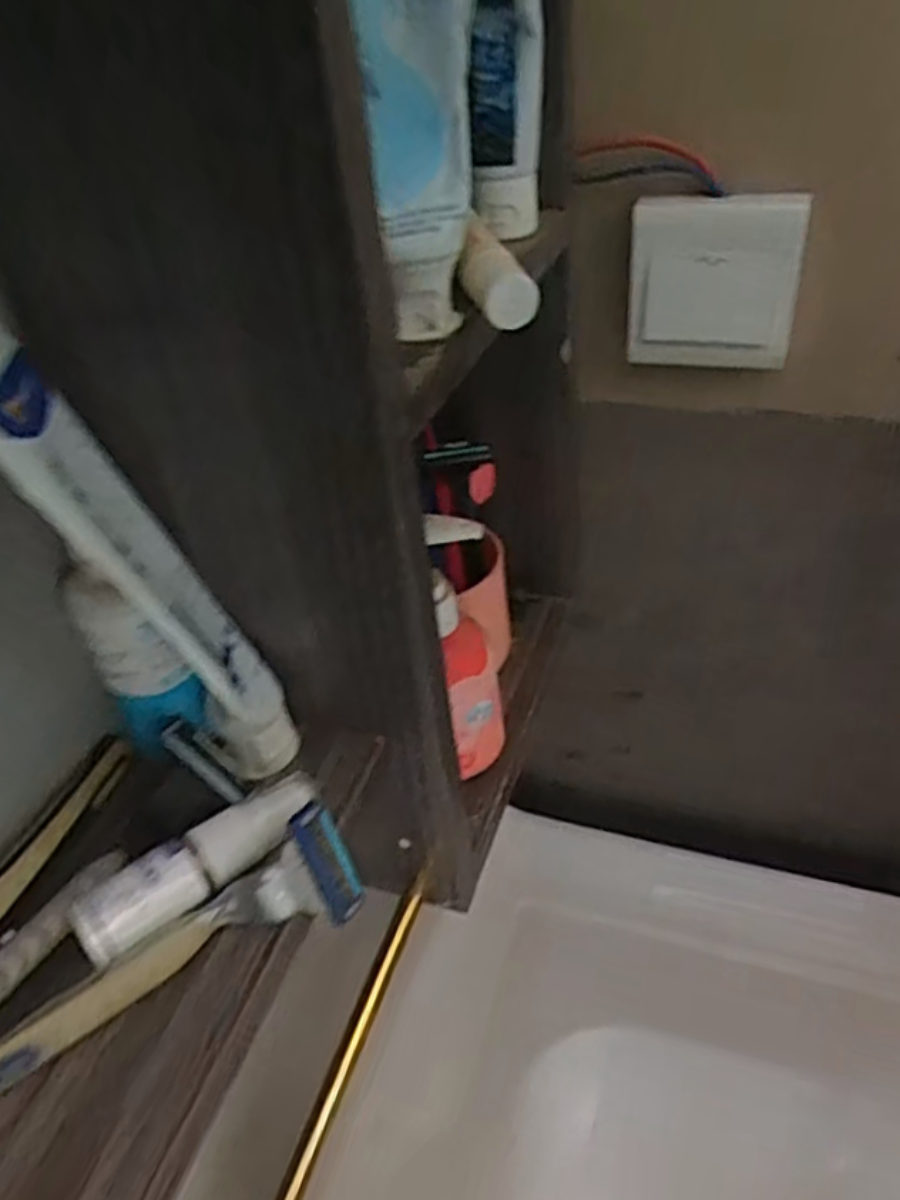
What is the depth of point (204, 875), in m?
0.245
